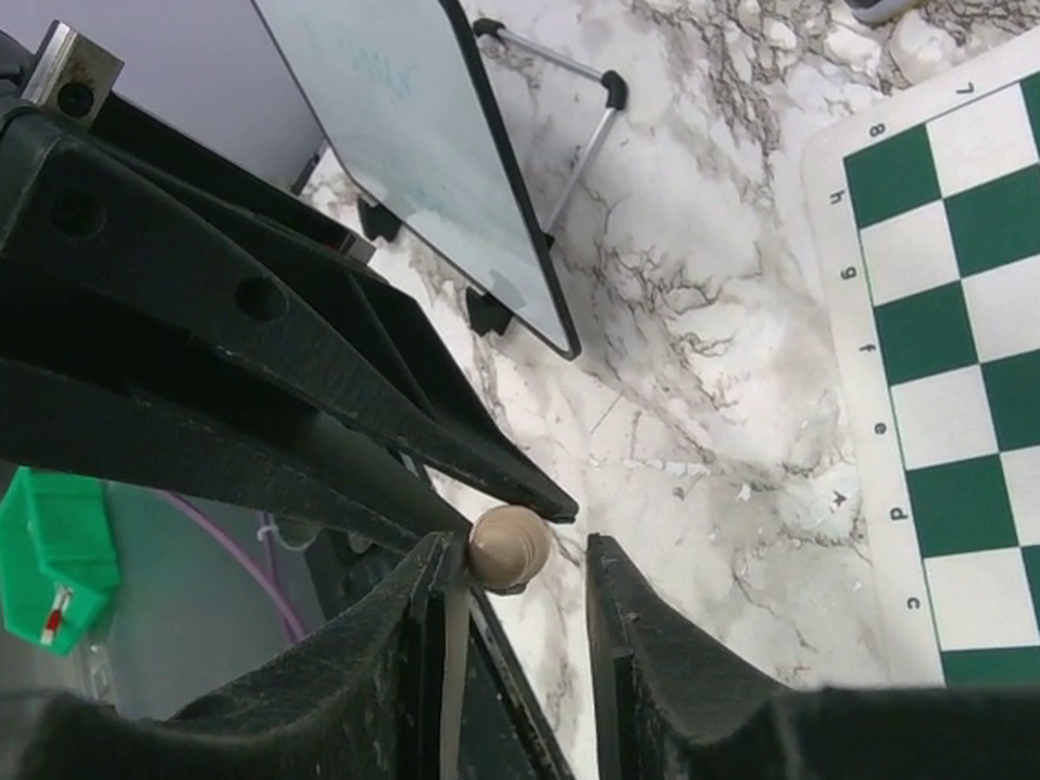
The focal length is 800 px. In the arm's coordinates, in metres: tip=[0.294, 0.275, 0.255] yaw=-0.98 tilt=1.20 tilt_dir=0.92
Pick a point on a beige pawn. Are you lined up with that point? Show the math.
Beige pawn: at (508, 536)
Spot straight below the gripper: (917, 577)
Error right in the image: about -0.011 m
Error up in the image: about 0.003 m
Image right, in the arm's axes = (cos(yaw), sin(yaw)) = (cos(-0.98), sin(-0.98)) = (0.557, -0.830)
Image up, in the arm's axes = (-sin(yaw), cos(yaw)) = (0.830, 0.557)
Move = error right * image right + error up * image up = -0.011 * (0.557, -0.830) + 0.003 * (0.830, 0.557) = (-0.004, 0.011) m
Target = tip + move = (0.294, 0.275) + (-0.004, 0.011) = (0.290, 0.286) m
Length of the move = sqrt((-0.004)^2 + 0.011^2) = 0.012 m
Lined up (within 0.02 m)? 0.012 < 0.02, so yes
